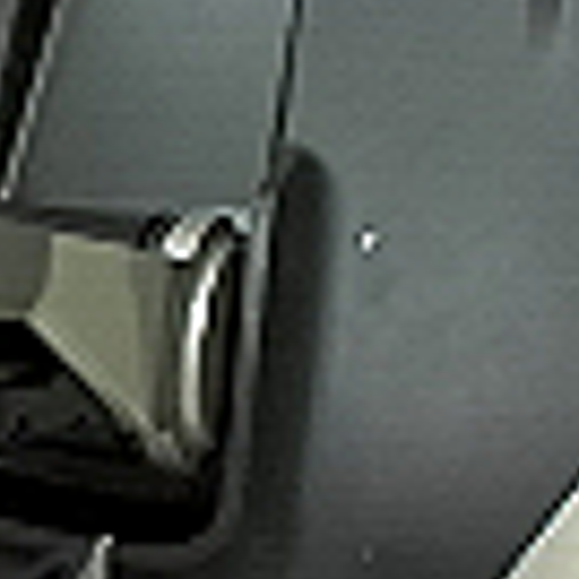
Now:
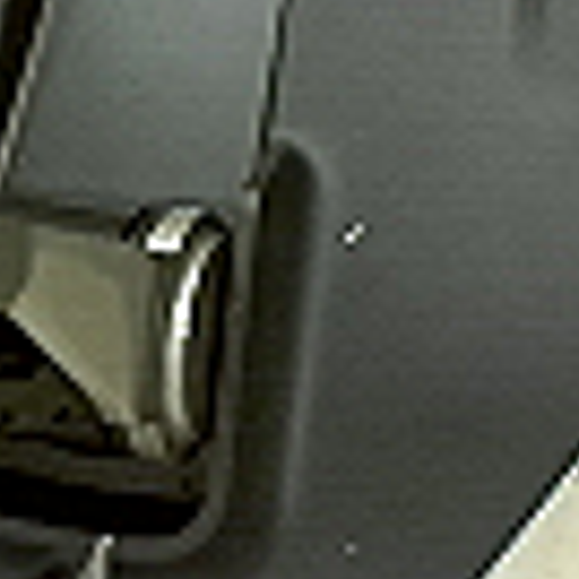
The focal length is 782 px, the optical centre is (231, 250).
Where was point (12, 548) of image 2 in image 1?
[29, 555]
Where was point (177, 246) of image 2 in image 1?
[193, 252]
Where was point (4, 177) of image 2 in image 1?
[14, 187]
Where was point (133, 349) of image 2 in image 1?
[151, 358]
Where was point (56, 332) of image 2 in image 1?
[73, 340]
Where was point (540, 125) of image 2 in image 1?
[555, 128]
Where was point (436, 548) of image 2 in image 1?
[455, 555]
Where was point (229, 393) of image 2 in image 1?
[245, 401]
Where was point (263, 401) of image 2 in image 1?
[279, 409]
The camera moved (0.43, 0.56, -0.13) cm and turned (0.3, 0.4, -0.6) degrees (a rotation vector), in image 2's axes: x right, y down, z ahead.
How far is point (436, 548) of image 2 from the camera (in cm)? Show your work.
In image 1: (455, 555)
Lens distortion: small
Corrected for the turn = (455, 555) rotated by (-0.3, -0.4, 0.6) degrees = (446, 561)
Parallax in y = 561 - 548 = 13 px
Pixels from centre = 561 - 250 = 311 px
Depth = (focal length × move down - pixels from centre × move ahead) / parallax = (782 × 0.56 - 311 × (-0.13)) / 13 = (437.92 - (-40.43)) / 13 = 478.35 / 13 = 36.8 cm
